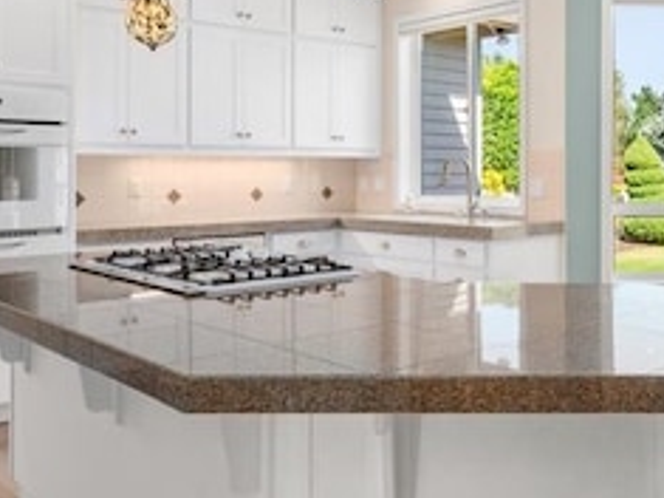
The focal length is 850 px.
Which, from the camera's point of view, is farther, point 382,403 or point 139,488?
point 139,488

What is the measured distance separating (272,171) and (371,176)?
703mm

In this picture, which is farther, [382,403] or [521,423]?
[521,423]

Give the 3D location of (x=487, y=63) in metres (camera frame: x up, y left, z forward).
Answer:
(1.17, -0.99, 5.15)

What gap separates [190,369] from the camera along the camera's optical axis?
145 centimetres

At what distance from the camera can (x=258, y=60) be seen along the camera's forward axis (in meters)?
5.28

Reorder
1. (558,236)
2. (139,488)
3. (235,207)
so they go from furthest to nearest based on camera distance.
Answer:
(235,207) > (558,236) > (139,488)

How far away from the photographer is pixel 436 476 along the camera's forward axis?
167 cm

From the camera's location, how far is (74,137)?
4.50 meters

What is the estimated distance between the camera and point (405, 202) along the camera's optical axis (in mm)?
5724

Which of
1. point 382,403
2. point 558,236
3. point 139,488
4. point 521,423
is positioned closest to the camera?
point 382,403

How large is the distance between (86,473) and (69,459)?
13cm

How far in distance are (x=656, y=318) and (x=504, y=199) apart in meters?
3.40

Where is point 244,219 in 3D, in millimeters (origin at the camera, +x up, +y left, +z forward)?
(203, 503, 5361)

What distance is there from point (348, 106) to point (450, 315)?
401 cm

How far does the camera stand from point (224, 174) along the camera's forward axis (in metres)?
5.59

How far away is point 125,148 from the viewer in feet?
15.8

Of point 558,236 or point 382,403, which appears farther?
point 558,236

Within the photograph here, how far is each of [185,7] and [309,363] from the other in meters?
3.94

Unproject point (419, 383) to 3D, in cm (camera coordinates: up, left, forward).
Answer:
(-20, -14, 134)

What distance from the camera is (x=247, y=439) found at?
1833 mm

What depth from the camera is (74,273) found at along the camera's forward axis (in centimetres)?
274

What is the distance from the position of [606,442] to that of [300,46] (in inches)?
168
